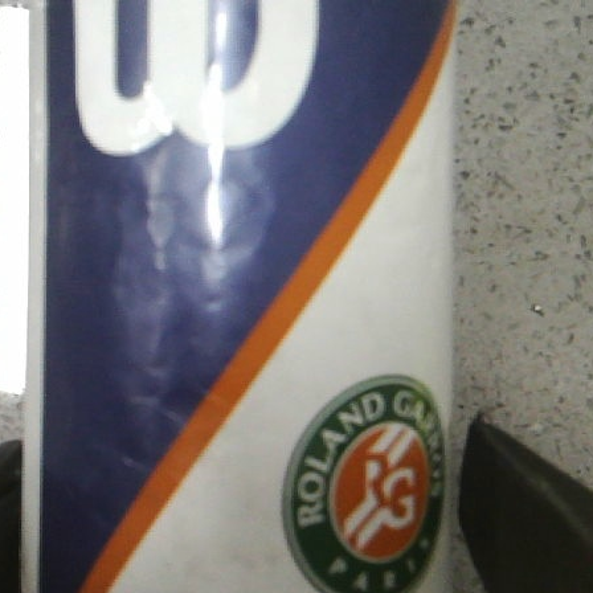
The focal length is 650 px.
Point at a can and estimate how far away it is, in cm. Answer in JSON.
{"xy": [238, 387], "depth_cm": 7.6}
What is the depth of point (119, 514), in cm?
7.8
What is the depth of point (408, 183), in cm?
7.9
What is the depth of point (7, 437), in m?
0.150
